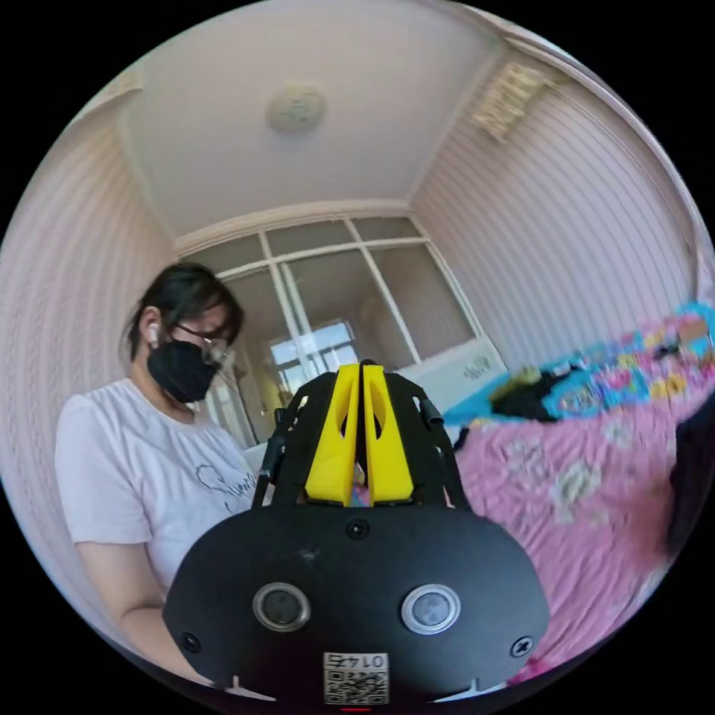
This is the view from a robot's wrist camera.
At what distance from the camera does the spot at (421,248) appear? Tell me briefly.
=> From the viewpoint of this photo, the spot at (421,248) is 2663 millimeters away.
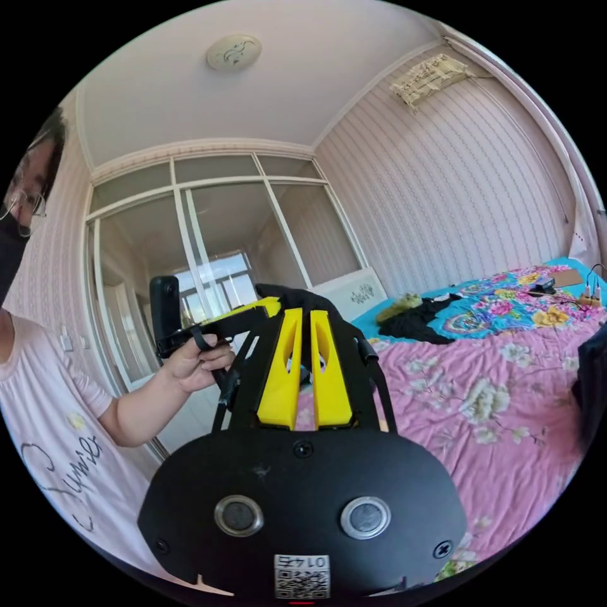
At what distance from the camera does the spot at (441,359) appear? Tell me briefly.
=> From the viewpoint of this photo, the spot at (441,359) is 749 millimeters away.
